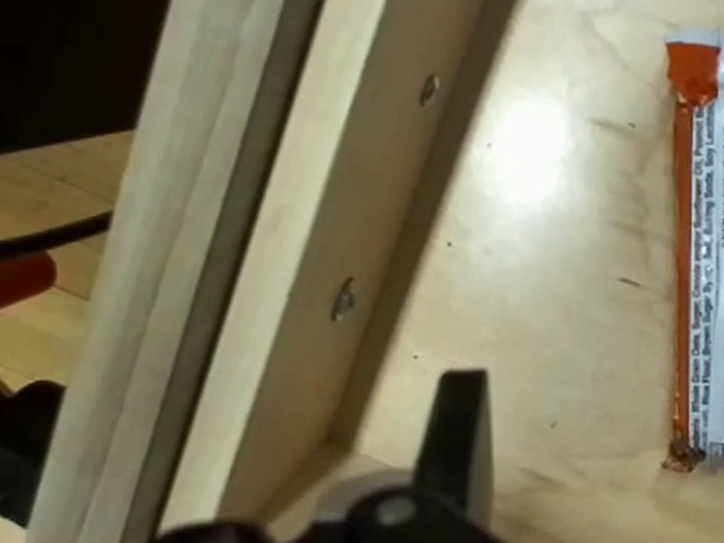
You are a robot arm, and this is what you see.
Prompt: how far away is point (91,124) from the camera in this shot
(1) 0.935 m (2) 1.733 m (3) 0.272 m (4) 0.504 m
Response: 4

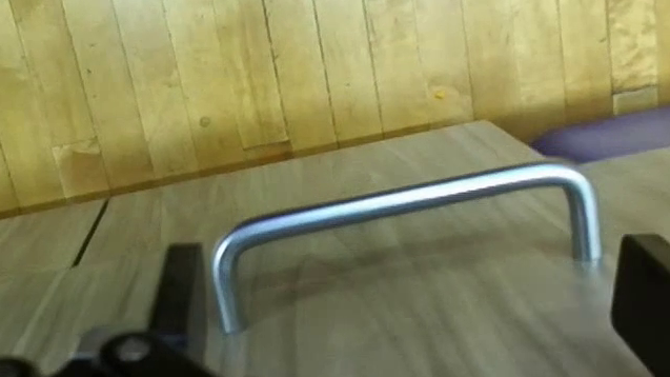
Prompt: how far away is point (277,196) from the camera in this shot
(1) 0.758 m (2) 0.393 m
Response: 1

